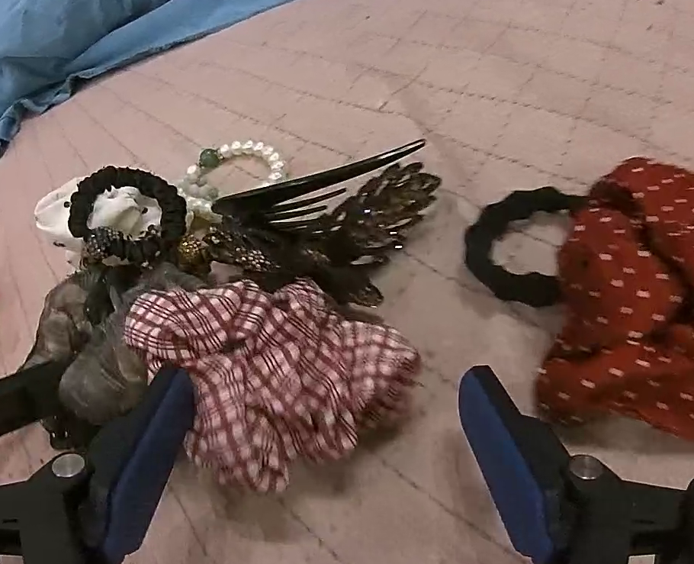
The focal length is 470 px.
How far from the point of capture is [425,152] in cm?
21.3

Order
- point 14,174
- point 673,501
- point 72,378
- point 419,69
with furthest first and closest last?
1. point 14,174
2. point 419,69
3. point 72,378
4. point 673,501

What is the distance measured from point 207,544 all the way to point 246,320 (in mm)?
87

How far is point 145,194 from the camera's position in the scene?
19.9cm

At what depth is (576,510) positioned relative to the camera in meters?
0.066

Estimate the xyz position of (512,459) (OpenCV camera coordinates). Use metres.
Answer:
(0.032, 0.034, 0.082)

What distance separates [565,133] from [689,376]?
12.9cm

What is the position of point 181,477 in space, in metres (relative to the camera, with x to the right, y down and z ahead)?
(-0.063, 0.077, 0.163)

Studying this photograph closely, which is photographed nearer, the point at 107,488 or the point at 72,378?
the point at 107,488

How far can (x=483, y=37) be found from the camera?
248mm

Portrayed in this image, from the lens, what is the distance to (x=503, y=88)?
21.9cm

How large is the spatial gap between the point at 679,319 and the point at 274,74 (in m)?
0.294

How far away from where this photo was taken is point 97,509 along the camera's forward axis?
65 millimetres

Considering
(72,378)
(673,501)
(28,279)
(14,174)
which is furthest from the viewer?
(14,174)

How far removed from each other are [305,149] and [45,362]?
17.0cm

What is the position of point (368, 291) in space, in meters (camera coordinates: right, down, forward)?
(0.008, 0.003, 0.167)

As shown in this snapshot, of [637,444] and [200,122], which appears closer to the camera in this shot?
[637,444]

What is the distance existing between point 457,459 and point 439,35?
0.248 metres

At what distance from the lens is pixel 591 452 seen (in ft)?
0.393

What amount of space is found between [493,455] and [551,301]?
0.069 metres

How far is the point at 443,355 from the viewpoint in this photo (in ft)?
0.519

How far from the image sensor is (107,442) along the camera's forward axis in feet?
0.258

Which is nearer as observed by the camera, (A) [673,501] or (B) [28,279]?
(A) [673,501]
